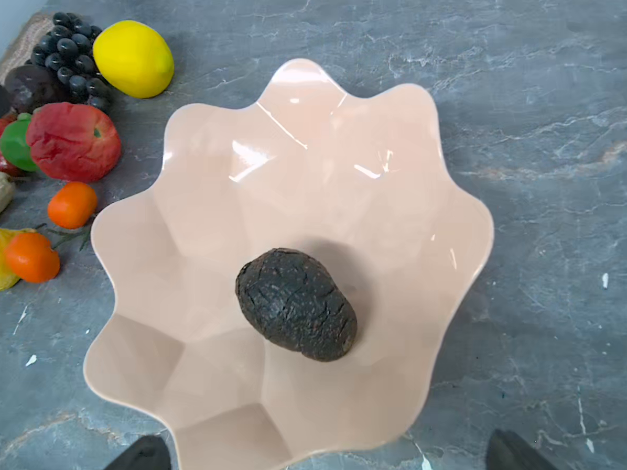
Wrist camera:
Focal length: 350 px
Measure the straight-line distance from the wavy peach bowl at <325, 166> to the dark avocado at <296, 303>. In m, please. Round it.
0.12 meters.

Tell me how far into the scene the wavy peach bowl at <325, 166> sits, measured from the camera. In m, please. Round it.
0.28 meters.

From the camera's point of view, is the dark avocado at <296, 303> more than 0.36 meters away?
No.

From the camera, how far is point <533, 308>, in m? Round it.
0.21 meters.

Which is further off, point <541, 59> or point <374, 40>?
Point <374, 40>.

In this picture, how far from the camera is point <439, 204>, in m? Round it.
0.21 meters.

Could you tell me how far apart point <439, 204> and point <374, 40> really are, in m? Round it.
0.21 meters.

